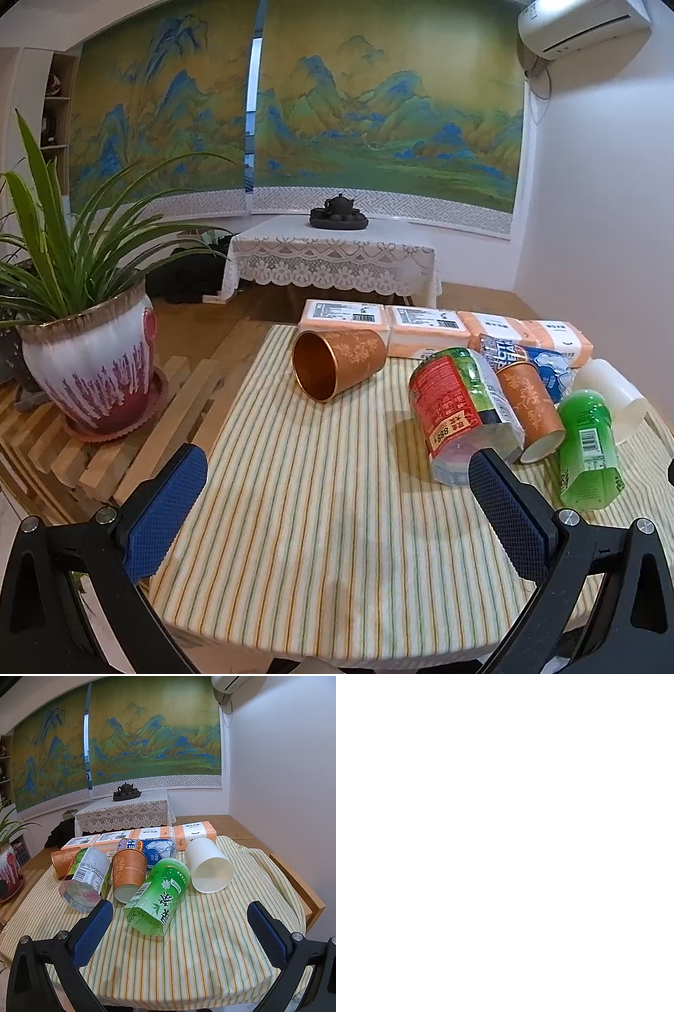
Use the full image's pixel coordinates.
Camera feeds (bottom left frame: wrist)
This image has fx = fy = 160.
Q: Which is closer to the camera if you compare the orange cup located at 128,873 and the green bottle located at 159,895?
A) the green bottle
B) the orange cup
A: A) the green bottle
Q: Let's figure out how wide the green bottle located at 159,895 is.
A) 0.103 metres
B) 0.058 metres
A: B) 0.058 metres
